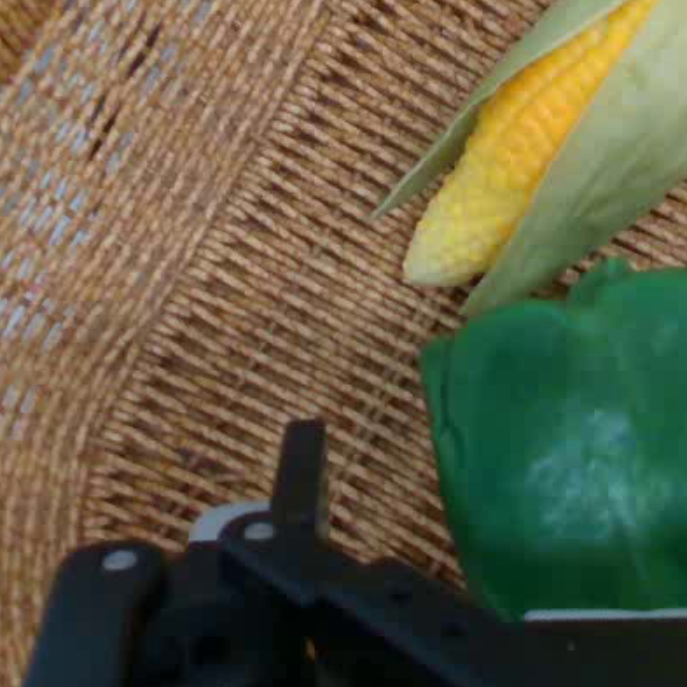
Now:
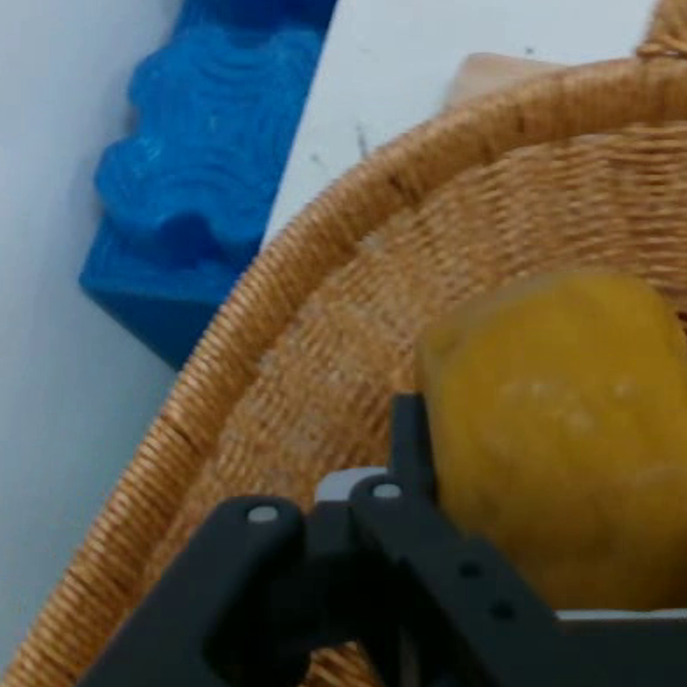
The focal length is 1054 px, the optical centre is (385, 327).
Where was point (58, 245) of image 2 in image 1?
out of view
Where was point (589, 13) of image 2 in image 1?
out of view
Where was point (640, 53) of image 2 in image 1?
out of view
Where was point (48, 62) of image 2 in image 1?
out of view
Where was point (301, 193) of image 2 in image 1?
out of view
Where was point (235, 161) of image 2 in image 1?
out of view
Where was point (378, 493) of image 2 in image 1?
on the gripper
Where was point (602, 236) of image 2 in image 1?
out of view
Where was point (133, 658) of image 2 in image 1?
on the gripper
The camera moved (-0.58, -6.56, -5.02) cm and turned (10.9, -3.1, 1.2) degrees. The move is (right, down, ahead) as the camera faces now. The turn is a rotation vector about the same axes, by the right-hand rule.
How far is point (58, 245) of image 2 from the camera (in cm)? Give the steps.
In image 1: out of view, so can't triangulate
Depth by eye: about 52.9 cm
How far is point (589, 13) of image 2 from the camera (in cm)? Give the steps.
In image 1: out of view, so can't triangulate
Depth by eye: about 41.0 cm
